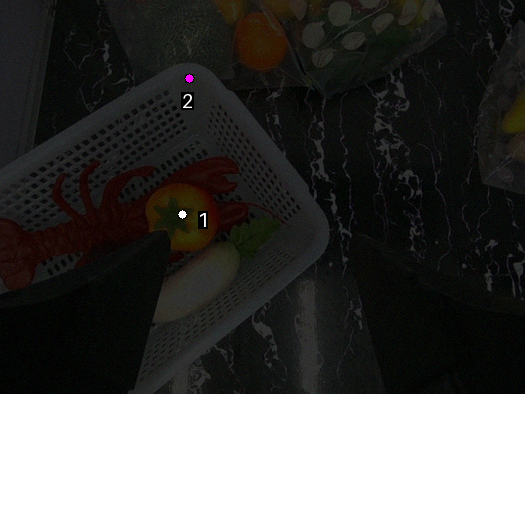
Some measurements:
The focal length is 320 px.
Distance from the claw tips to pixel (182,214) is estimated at 7.9 in.
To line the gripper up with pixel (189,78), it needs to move 3.3 in left.
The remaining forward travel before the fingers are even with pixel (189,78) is 9.9 in.
